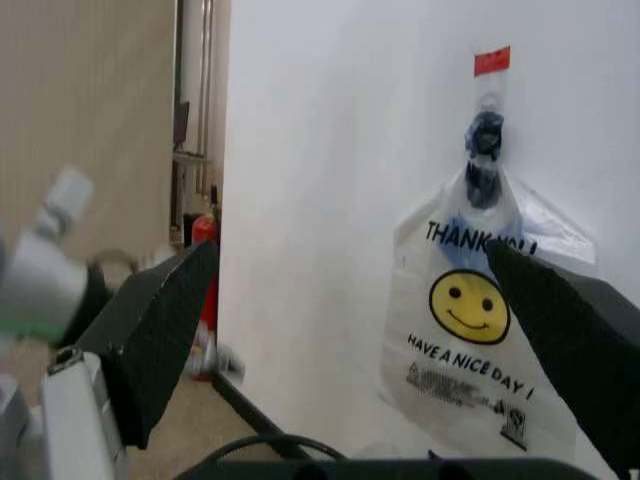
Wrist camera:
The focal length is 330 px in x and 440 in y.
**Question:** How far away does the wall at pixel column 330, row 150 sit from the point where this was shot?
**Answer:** 28.4 inches.

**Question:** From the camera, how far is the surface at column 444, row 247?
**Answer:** 20.8 inches.

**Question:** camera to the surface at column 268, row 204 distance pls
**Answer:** 34.5 inches.

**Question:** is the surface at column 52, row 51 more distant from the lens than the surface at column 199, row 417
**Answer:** Yes.

